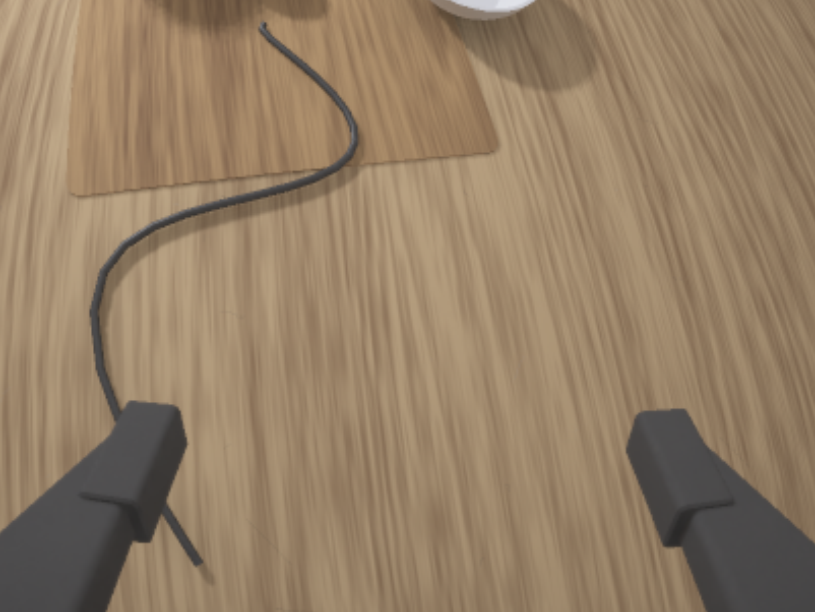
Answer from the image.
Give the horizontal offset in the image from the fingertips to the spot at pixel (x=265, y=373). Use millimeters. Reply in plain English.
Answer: Estimate: 69 mm to the left.
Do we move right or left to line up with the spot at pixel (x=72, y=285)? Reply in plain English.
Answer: Confirmed: left.
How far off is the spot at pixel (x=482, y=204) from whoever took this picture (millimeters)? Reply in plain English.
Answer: I'd say 375 mm.
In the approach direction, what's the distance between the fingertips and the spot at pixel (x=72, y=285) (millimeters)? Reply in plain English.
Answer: Close to 185 mm.
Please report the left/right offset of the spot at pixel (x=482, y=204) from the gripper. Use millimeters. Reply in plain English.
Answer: 47 mm to the right, more or less.
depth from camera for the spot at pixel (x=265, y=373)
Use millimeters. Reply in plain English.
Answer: The camera is 306 mm from the spot at pixel (x=265, y=373).
